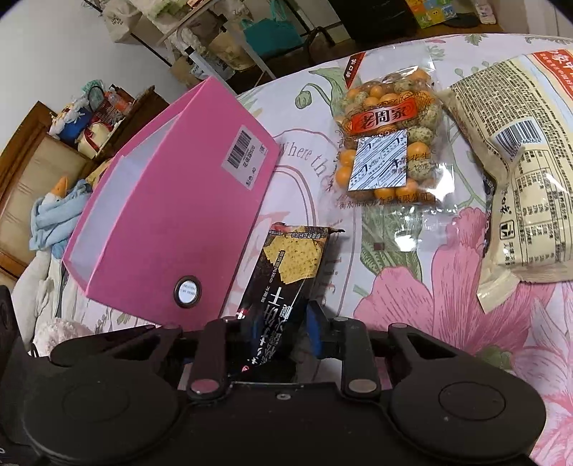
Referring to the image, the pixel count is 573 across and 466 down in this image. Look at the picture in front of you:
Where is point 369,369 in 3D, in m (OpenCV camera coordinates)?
(0.023, 0.032, 0.064)

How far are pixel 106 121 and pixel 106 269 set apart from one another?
4.664 ft

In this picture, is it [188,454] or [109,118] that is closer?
[188,454]

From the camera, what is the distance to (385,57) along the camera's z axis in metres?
0.255

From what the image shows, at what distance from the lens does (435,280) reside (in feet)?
0.421

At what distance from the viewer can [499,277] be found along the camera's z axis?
3.90 inches

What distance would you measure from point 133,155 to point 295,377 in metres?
0.409

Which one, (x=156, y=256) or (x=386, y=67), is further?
(x=386, y=67)

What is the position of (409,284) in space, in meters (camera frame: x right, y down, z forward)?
(0.071, 0.020, 0.138)

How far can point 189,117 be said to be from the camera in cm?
18.1

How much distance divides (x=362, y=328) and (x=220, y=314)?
0.155 meters

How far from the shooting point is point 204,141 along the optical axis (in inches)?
7.64

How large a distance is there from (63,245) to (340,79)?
106.3 centimetres

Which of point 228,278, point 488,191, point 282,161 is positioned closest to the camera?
point 488,191

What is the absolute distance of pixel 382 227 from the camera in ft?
0.531

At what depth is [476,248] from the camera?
12.1 centimetres

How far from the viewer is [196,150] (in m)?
0.190
